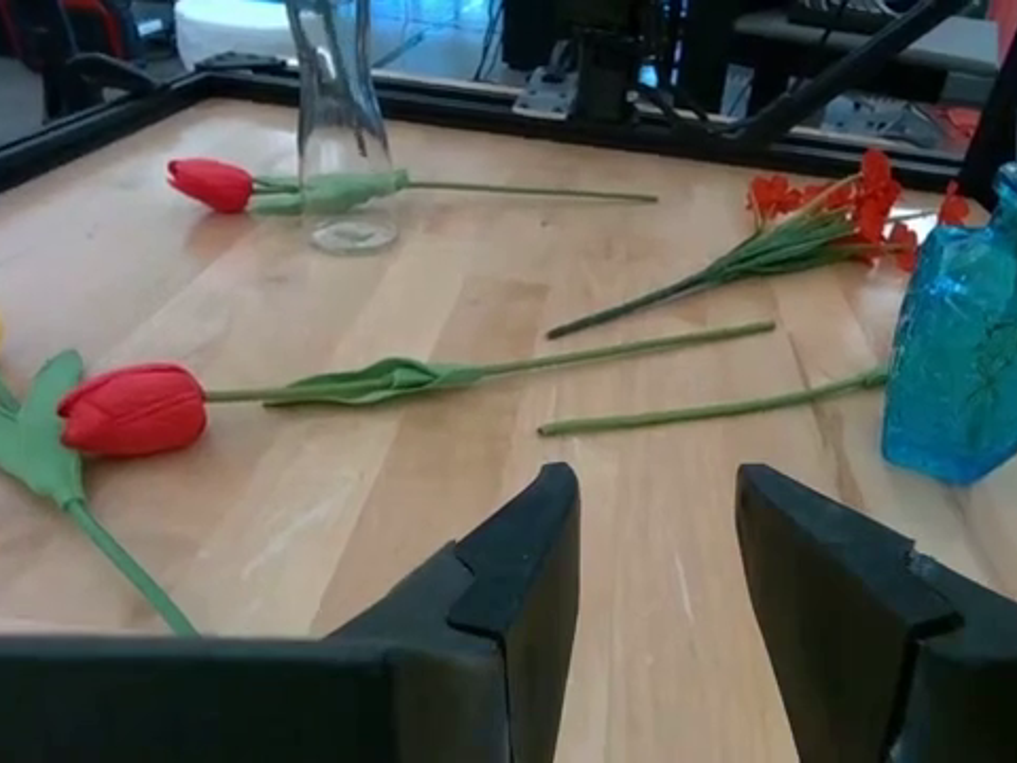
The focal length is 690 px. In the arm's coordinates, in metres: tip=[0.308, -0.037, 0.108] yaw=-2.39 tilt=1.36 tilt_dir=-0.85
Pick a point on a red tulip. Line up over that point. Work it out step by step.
Red tulip: pixel (217, 183)
Spot straight below the gripper: below the picture
Error right in the picture ~ -0.242 m
Error up in the picture ~ 0.350 m
Picture right, in the arm's axes = (cos(yaw), sin(yaw)) = (cos(-2.39), sin(-2.39)) = (-0.731, -0.683)
Picture up, in the arm's axes = (-sin(yaw), cos(yaw)) = (0.683, -0.731)
Move = error right * picture right + error up * picture up = -0.242 * (-0.731, -0.683) + 0.350 * (0.683, -0.731) = (0.416, -0.091) m
Target = tip + move = (0.308, -0.037) + (0.416, -0.091) = (0.724, -0.128) m
Distance to move = sqrt(0.416**2 + (-0.091)**2) = 0.426 m
Lined up before moving (within 0.02 m)? 0.426 >= 0.02, so no
